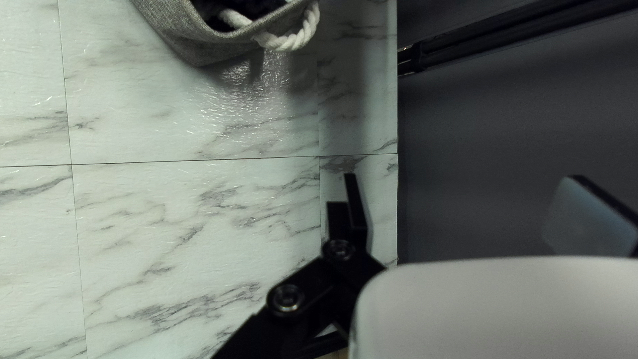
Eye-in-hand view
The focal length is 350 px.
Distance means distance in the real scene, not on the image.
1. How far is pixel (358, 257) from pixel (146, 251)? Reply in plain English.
The straight-line distance between pixel (358, 257) and pixel (146, 251) is 377 mm.
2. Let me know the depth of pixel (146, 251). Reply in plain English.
Measured from the camera, pixel (146, 251) is 410 mm away.
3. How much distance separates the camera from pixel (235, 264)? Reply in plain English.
Relative to the camera, pixel (235, 264) sits at a depth of 466 mm.
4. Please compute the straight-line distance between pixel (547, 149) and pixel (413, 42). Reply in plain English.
A straight line from pixel (547, 149) to pixel (413, 42) would be 281 mm long.
